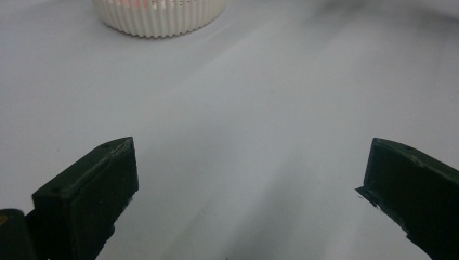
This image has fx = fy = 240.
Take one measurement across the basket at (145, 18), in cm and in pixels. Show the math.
Real size ≈ 11.2 cm
Edges: (102, 18), (213, 18)
Size in pixels = 213 - 102 = 111 px
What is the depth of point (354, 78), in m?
0.23
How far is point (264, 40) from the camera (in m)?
0.26
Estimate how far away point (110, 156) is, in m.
0.07
